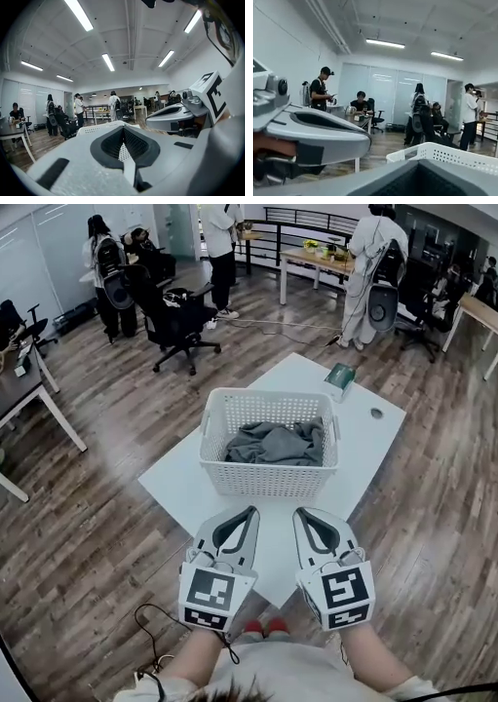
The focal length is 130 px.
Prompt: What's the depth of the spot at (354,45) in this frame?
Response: The spot at (354,45) sits about 18.2 feet away.

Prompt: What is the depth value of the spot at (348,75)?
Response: I'd estimate 17.9 feet.

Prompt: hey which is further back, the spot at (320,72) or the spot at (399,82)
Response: The spot at (399,82) is further away.

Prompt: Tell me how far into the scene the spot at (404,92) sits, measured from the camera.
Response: 17.1 feet or so.

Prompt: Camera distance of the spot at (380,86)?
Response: Maybe 17.4 feet.

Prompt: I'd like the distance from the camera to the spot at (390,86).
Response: Its depth is about 17.3 feet.

